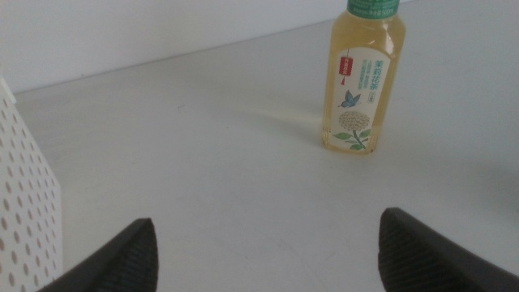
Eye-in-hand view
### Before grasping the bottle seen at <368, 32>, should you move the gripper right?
Yes.

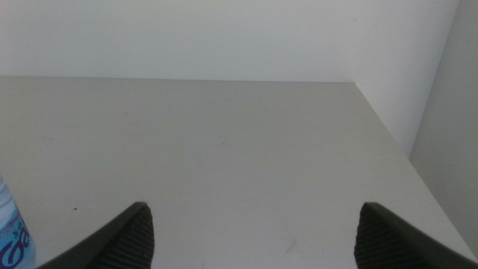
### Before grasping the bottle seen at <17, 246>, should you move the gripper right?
No.

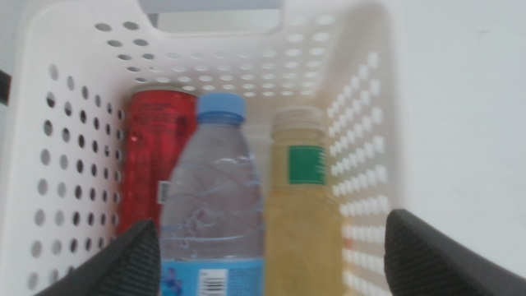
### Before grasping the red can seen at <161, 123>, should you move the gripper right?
No.

